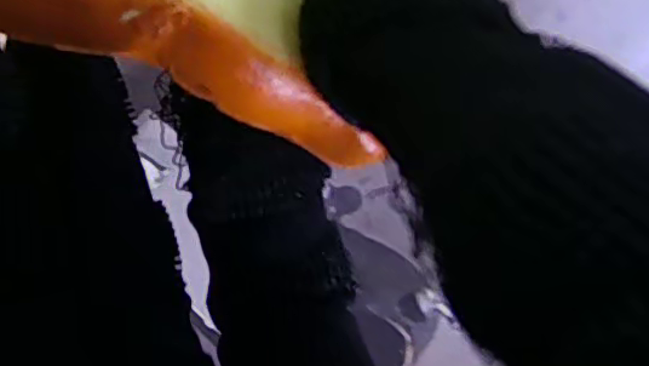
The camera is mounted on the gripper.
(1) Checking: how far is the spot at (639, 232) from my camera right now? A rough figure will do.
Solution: ~0.06 m
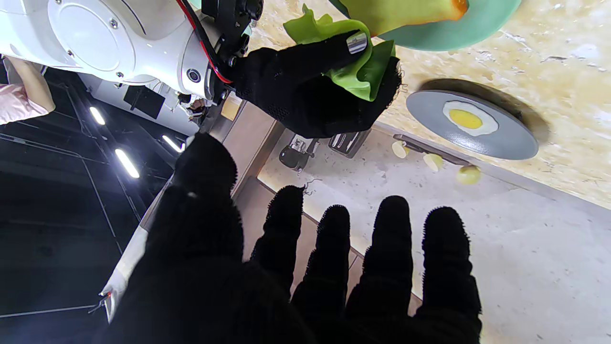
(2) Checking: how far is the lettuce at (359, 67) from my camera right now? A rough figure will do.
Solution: ~0.20 m
